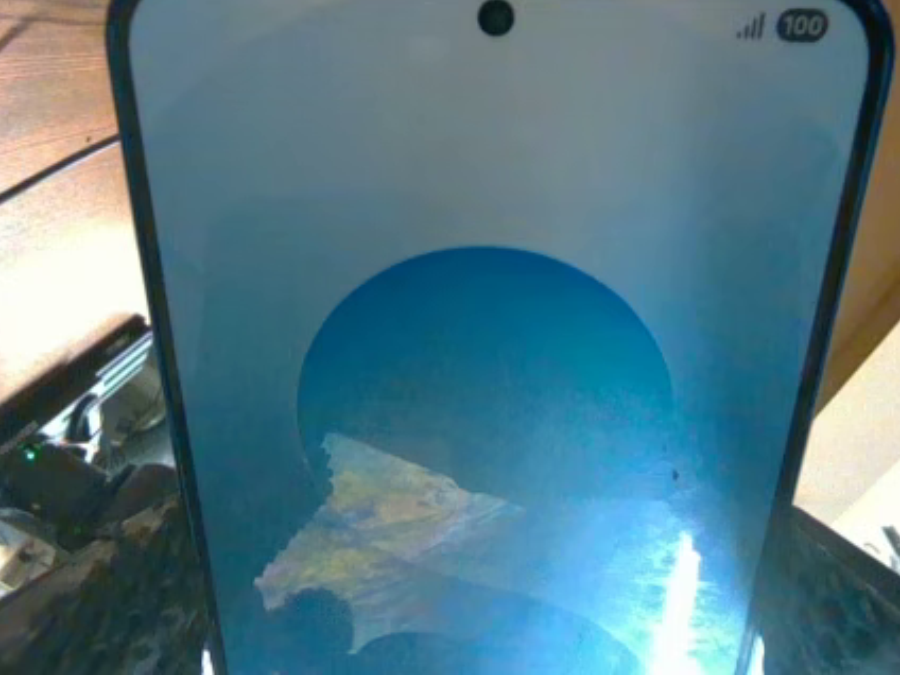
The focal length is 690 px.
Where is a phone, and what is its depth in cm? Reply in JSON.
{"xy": [499, 166], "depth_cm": 7.1}
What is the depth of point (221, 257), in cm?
7.4
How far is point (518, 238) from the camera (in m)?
0.073
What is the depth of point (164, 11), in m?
0.065
